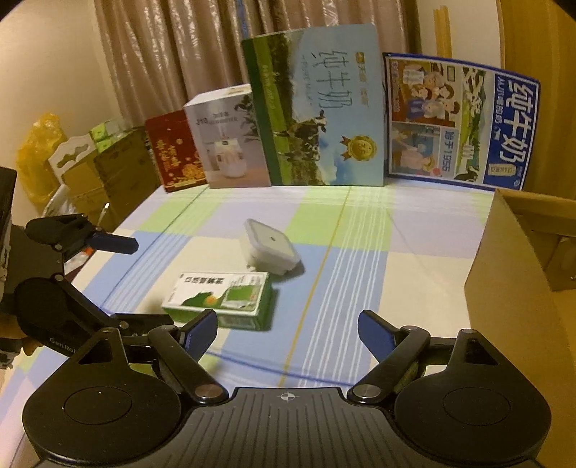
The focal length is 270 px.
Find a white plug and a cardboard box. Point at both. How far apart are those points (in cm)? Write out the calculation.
White plug: pixel (266, 249), depth ≈ 28.5 cm
Cardboard box: pixel (121, 176), depth ≈ 99.5 cm
Offset in the image plane ≈ 77.4 cm
Depth offset = 99.5 - 28.5 = 71.0 cm
Straight-line distance = √(offset in the image plane² + depth offset²) = √(77.4² + 71.0²) = 105.0 cm
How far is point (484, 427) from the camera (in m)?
0.036
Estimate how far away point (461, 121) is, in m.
0.328
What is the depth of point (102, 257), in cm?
41.1
